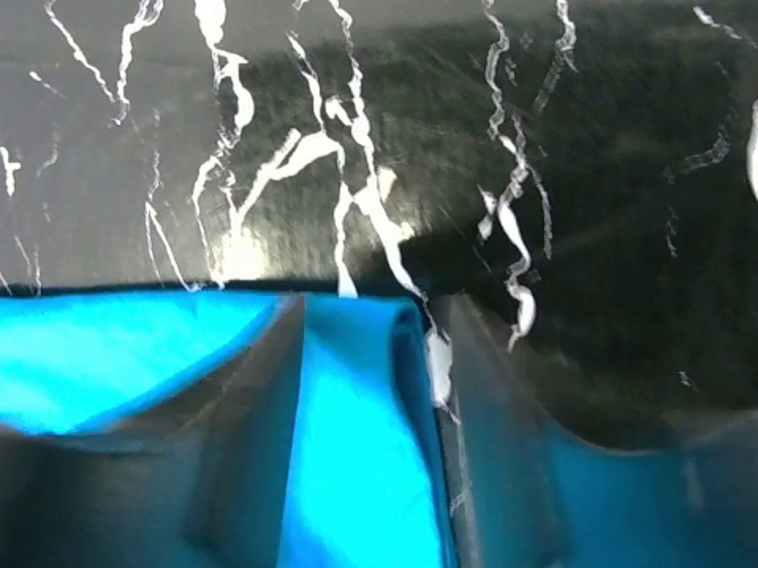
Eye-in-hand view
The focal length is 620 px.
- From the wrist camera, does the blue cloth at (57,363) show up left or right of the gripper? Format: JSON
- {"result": "left"}
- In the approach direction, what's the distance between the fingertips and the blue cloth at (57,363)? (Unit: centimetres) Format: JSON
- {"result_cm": 1.5}
